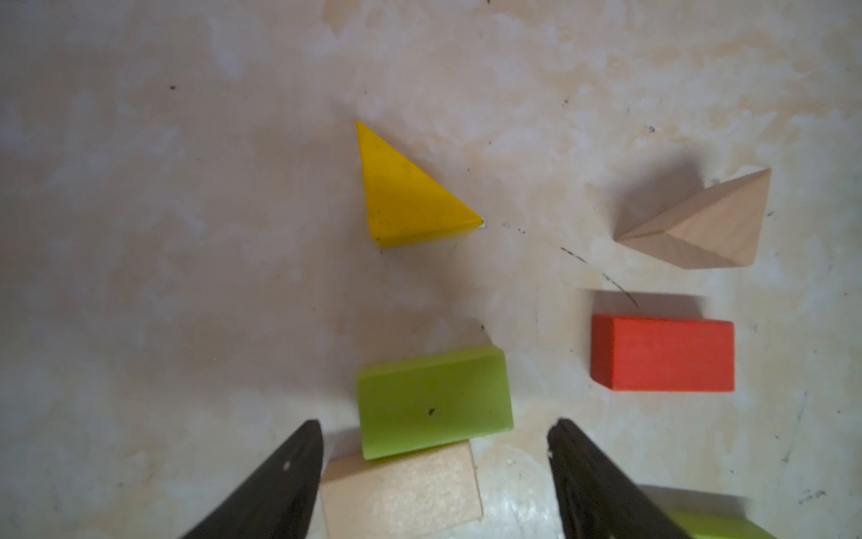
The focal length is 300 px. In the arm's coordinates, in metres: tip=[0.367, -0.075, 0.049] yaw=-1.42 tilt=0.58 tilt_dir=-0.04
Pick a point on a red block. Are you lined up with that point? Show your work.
Red block: at (651, 354)
Going straight down, the gripper lands at: (429, 411)
Error right in the picture ≈ 0.096 m
Error up in the picture ≈ 0.018 m
Picture right, in the arm's axes = (cos(yaw), sin(yaw)) = (cos(-1.42), sin(-1.42)) = (0.150, -0.989)
Picture up, in the arm's axes = (-sin(yaw), cos(yaw)) = (0.989, 0.150)
Move = error right × picture right + error up × picture up = 0.096 × (0.150, -0.989) + 0.018 × (0.989, 0.150) = (0.032, -0.092) m
Target = tip + move = (0.367, -0.075) + (0.032, -0.092) = (0.399, -0.167) m
Length of the move = √(0.032² + (-0.092)²) = 0.097 m
Lined up (within 0.02 m)? 0.097 ≥ 0.02, so no
